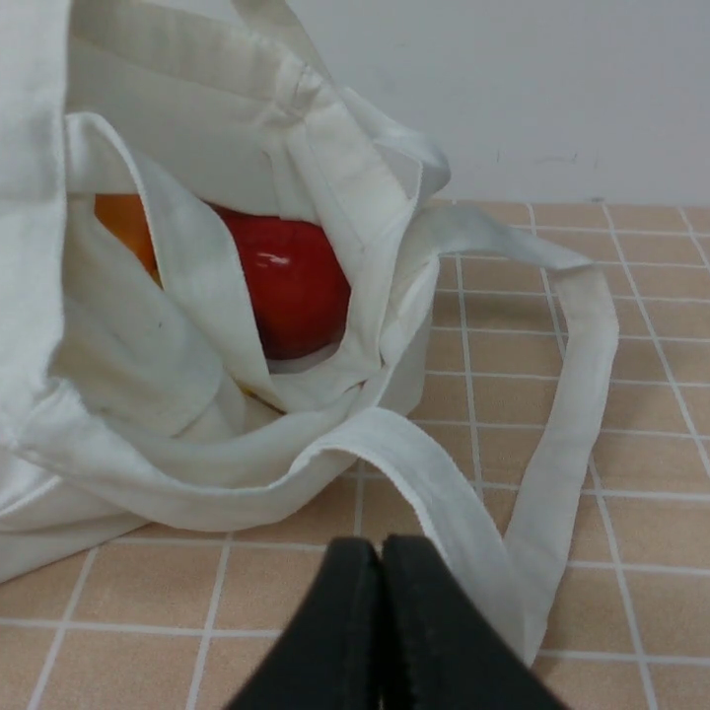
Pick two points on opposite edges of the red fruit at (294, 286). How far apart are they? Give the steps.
Physical size ≈ 6.4 cm
Opposite edges: (269, 216), (317, 349)
Size in the image = sqrt((317 - 269)^2 + (349 - 216)^2) = 141 px
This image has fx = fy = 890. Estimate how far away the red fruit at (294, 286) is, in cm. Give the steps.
Depth = focal length * physical size / size in the image = 890 * 6.4 / 141 = 40.4 cm
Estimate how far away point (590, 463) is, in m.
0.392
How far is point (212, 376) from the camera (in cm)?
31.3
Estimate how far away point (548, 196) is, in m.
0.613
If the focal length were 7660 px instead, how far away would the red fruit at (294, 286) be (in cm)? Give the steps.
Depth = focal length * physical size / size in the image = 7660 * 6.4 / 141 = 347.7 cm
